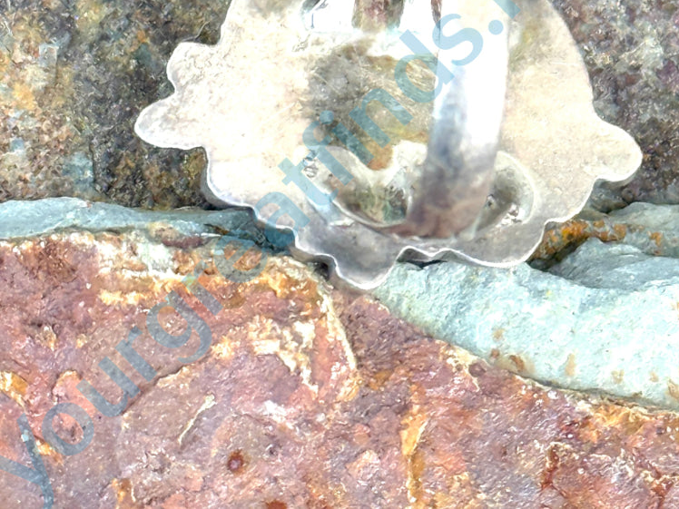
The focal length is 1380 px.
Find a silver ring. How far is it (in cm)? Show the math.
Location: (393, 97)
Edge pixels: (168, 72), (633, 141)
Apparent size = √((633 - 168)² + (141 - 72)²) = 470 px
Physical size ≈ 3.2 cm
Depth = focal length × physical size / apparent size = 1380 × 3.2 / 470 = 9.4 cm
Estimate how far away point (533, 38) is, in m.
0.096
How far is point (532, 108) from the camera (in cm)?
9.6
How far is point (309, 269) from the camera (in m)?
0.092
